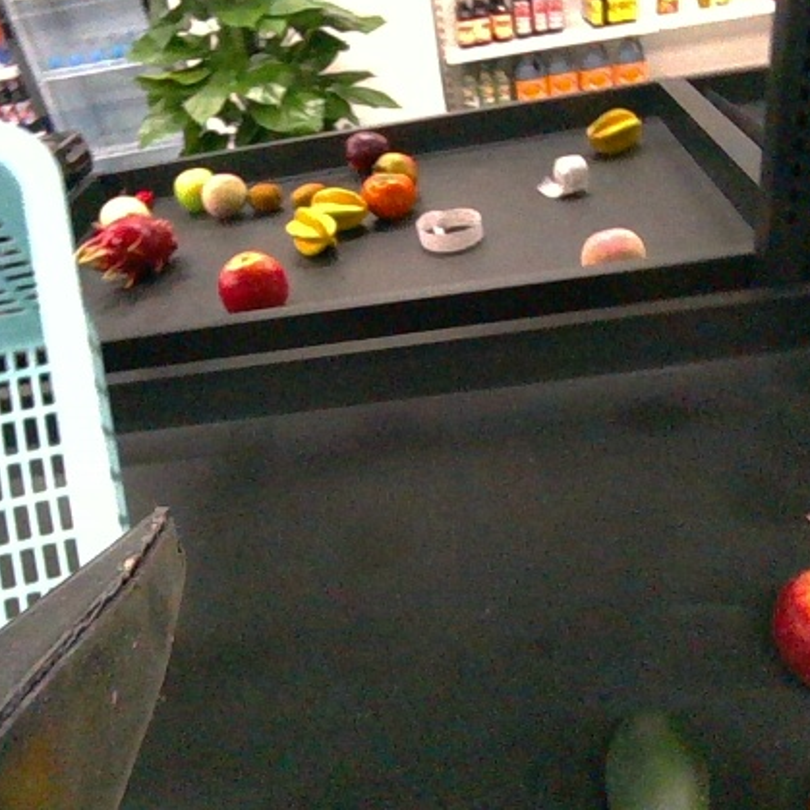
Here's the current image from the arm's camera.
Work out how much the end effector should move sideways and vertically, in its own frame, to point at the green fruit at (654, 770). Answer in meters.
0.122 meters to the right / 0.344 meters down.

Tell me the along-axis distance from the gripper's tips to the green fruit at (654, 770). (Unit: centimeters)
17.7 centimeters.

